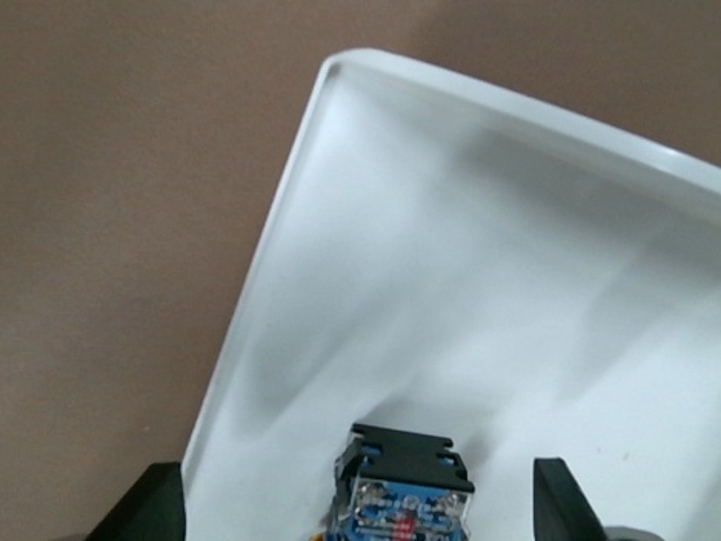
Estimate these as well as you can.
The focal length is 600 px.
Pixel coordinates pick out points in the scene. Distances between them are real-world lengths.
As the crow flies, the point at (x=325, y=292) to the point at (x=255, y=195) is 0.09 m.
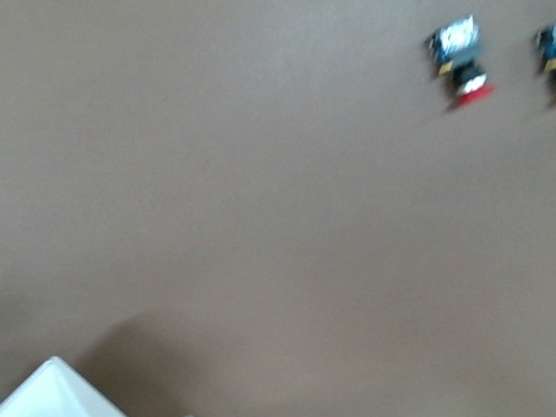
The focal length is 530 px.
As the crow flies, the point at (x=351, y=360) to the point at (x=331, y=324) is 0.05 m.
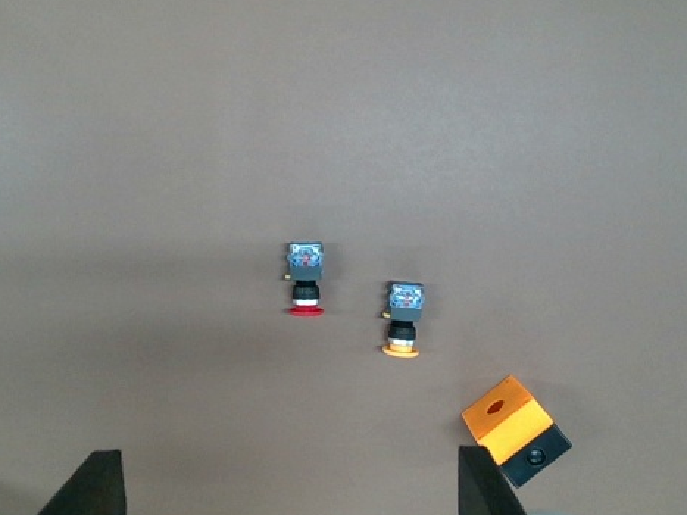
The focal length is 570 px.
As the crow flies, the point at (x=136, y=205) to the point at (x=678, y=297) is 0.60 m.
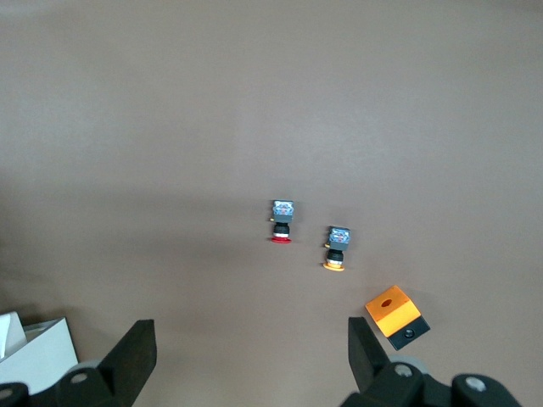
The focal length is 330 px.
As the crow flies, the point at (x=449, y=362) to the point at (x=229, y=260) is 0.48 m.
